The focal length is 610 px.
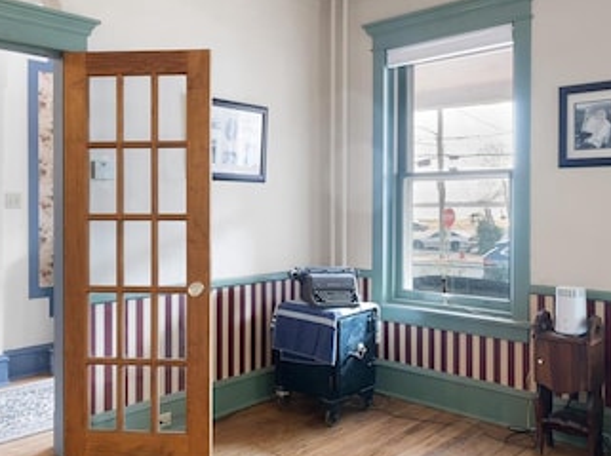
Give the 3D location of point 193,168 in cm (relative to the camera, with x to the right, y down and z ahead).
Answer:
(-55, -30, 307)

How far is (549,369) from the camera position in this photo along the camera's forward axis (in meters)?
3.04

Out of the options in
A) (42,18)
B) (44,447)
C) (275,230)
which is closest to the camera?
(42,18)

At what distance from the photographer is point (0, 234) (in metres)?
4.68

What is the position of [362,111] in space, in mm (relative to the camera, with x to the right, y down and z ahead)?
(414, -834, 4278)

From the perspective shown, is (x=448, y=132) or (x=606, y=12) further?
(x=448, y=132)

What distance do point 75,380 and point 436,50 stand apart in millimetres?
2867

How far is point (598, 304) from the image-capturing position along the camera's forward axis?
3208mm

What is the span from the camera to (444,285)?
4.03 meters

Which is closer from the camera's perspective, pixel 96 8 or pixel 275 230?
pixel 96 8

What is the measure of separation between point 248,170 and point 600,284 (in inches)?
87.9

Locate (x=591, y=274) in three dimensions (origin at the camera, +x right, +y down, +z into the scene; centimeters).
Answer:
(157, 25, 324)

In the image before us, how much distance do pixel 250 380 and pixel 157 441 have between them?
1066 mm

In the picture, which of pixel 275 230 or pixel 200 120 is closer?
pixel 200 120

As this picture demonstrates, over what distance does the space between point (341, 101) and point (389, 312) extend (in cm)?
154

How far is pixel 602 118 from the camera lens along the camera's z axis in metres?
3.16

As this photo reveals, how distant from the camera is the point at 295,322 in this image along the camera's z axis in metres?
3.82

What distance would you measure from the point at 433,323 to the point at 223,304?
1359 mm

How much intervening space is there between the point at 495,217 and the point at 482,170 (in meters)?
0.31

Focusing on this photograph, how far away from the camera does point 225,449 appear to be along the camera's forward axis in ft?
11.1

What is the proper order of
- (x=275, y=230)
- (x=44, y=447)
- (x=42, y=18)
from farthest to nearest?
(x=275, y=230) → (x=44, y=447) → (x=42, y=18)

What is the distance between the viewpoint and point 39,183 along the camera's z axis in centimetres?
498

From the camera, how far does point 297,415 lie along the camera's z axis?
3917 millimetres
